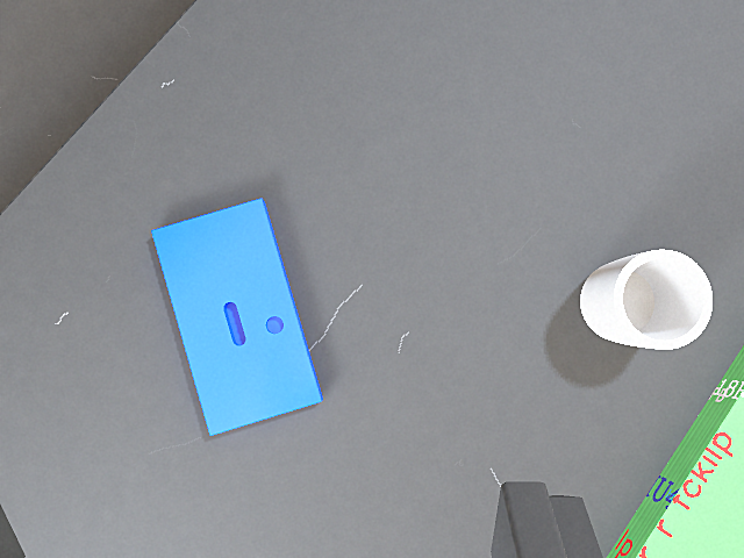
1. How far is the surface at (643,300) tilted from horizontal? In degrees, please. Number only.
0
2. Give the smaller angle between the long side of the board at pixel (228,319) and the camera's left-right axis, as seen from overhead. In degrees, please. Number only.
73
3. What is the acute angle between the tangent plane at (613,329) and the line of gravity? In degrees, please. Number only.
1
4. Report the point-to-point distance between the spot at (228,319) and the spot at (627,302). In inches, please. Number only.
8
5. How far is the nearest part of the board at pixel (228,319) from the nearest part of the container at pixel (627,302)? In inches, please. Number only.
6
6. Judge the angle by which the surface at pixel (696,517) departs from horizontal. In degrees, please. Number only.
0
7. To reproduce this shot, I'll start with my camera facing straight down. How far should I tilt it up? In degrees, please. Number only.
4
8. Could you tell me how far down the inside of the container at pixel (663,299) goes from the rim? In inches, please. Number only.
2
